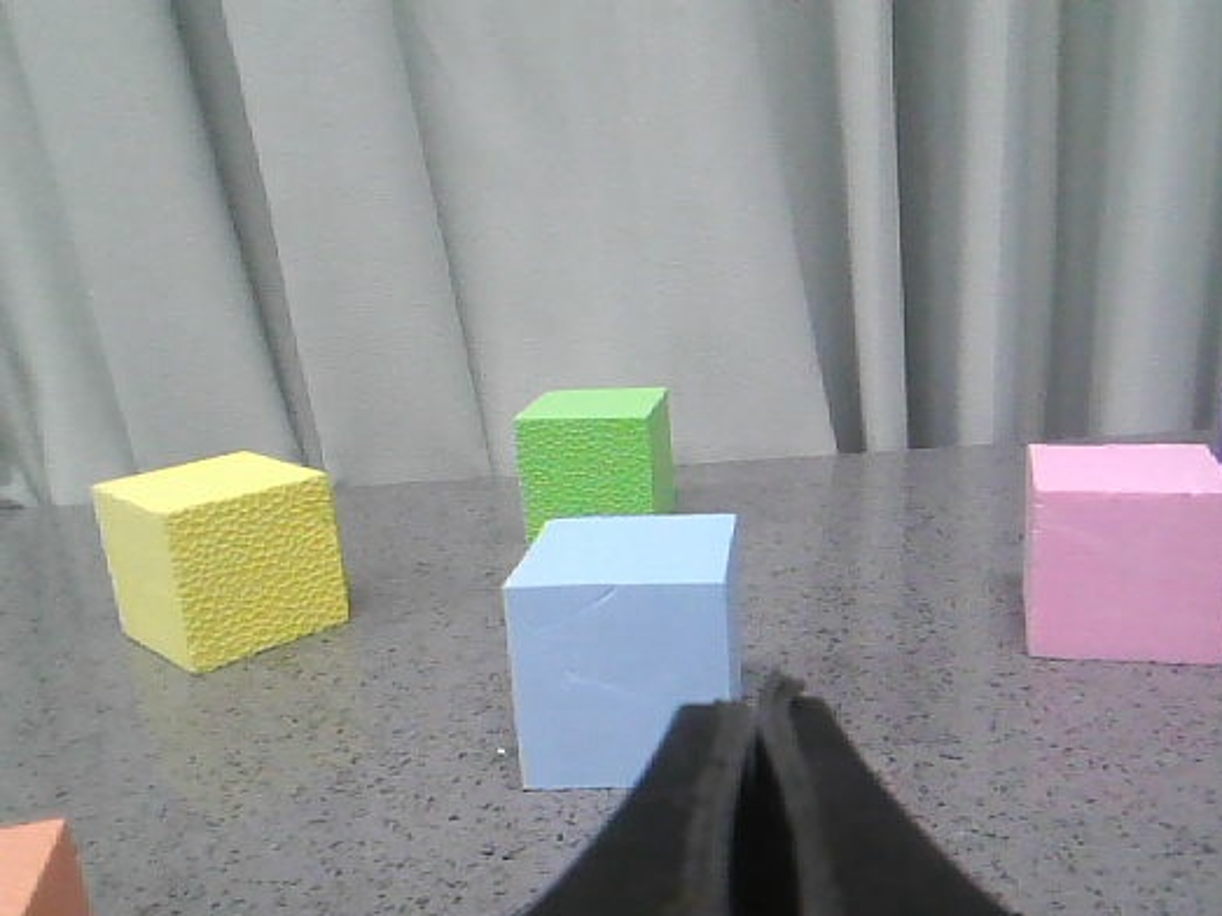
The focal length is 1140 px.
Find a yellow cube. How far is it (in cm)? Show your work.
Location: (223, 559)
Endpoints: (112, 586), (340, 535)
Apparent size = sqrt((340 - 112)^2 + (586 - 535)^2) = 234 px
True size ≈ 8.5 cm
Depth = focal length * true size / apparent size = 1140 * 8.5 / 234 = 41.4 cm
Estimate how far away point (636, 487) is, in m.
0.508
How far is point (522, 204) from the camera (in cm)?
60.6
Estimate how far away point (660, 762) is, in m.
0.106
